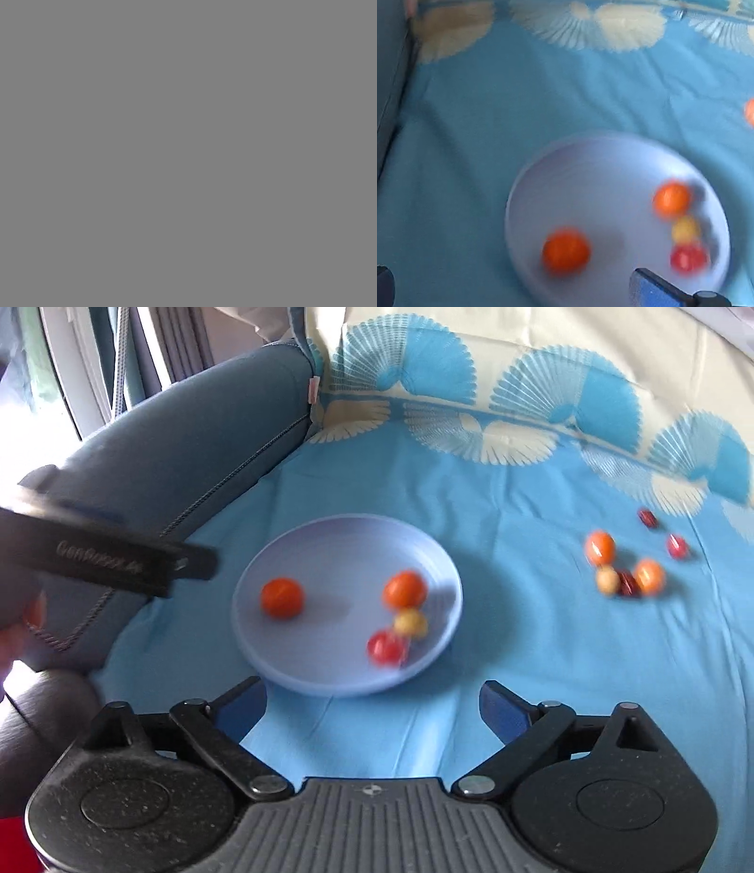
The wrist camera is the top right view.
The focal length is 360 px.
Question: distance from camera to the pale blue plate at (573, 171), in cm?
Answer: 34.1

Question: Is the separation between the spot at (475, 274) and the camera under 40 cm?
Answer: Yep.

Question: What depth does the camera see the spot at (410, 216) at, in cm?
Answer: 29.9

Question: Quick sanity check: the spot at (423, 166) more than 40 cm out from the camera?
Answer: Nope.

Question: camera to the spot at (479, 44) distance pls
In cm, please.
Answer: 51.8

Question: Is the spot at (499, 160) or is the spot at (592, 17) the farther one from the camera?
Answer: spot at (592, 17)

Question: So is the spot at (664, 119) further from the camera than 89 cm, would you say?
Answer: Nope.

